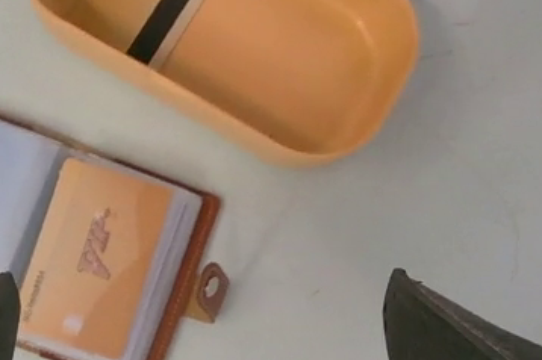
Q1. in the image, relative to the card holder at pixel (23, 182), is the orange credit card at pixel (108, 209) left or right?
A1. right

Q2. Would a 0.1 meters gap between the fingers be wide enough for the orange credit card? Write 1 for yes and 0 for no.
A2. 1

